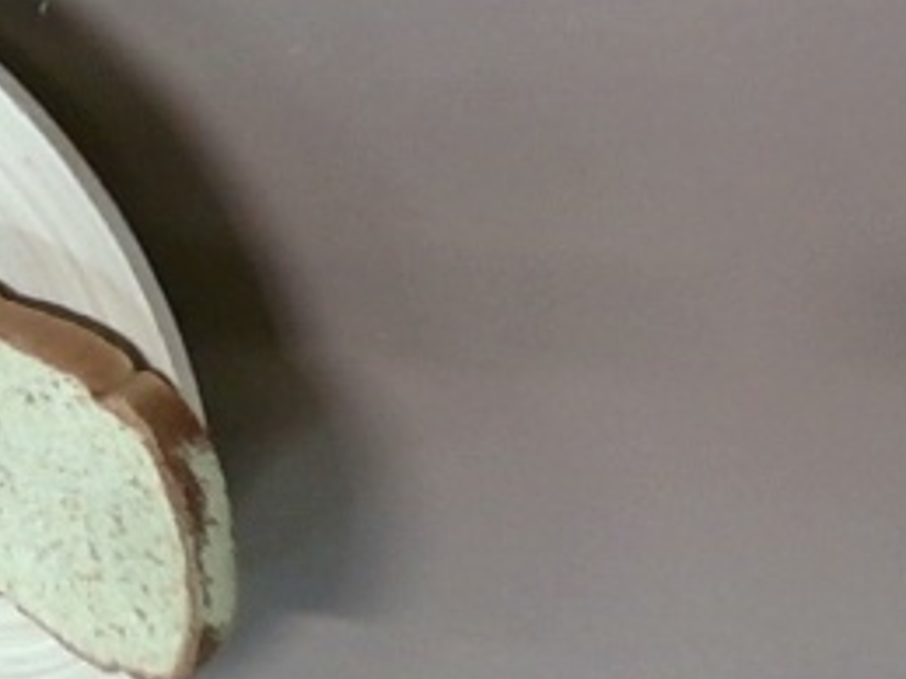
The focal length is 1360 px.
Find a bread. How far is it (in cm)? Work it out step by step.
Pixel: (50, 474)
Endpoints: (34, 298), (111, 671)
Span in pixels = √((111 - 34)² + (671 - 298)²) = 381 px
True span ≈ 12.1 cm
Distance from the camera = focal length · true span / span in pixels = 1360 · 12.1 / 381 = 43.2 cm
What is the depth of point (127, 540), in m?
0.401
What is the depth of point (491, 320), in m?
0.389
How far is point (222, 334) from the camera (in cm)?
43.2
